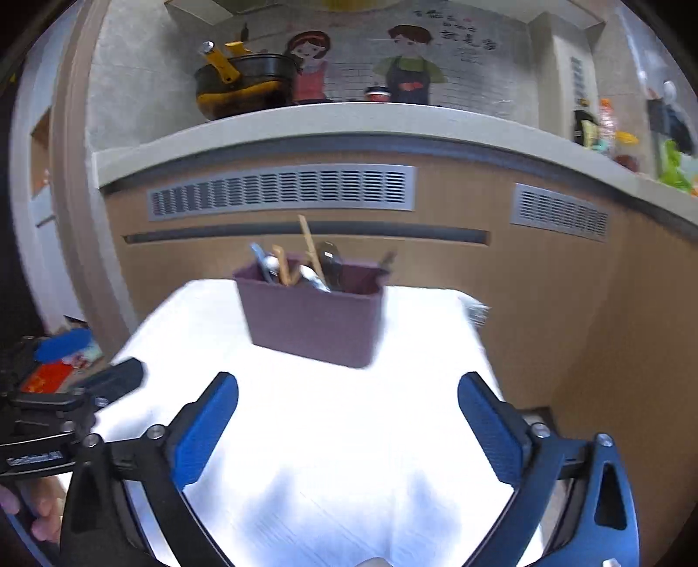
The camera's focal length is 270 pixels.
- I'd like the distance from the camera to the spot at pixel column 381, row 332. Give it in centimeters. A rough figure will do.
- 38 cm
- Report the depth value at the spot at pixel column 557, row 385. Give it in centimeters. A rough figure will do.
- 60 cm
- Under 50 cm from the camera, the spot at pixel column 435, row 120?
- Yes
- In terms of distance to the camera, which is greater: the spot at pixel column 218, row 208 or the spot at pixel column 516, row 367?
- The spot at pixel column 516, row 367
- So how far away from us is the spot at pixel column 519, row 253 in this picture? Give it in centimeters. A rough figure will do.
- 44 cm
